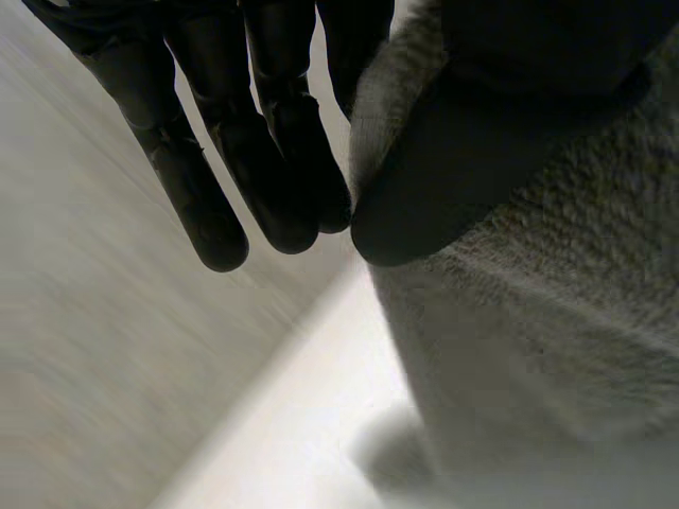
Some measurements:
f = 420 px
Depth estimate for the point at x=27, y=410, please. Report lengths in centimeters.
The range from the camera to the point at x=27, y=410 is 48.5 cm.
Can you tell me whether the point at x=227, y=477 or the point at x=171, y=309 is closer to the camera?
For the point at x=227, y=477 versus the point at x=171, y=309, closer to the camera is the point at x=227, y=477.
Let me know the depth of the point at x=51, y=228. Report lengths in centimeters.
From where the picture was taken, the point at x=51, y=228 is about 52.0 cm away.
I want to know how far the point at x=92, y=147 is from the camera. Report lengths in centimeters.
The camera sees the point at x=92, y=147 at a depth of 55.4 cm.
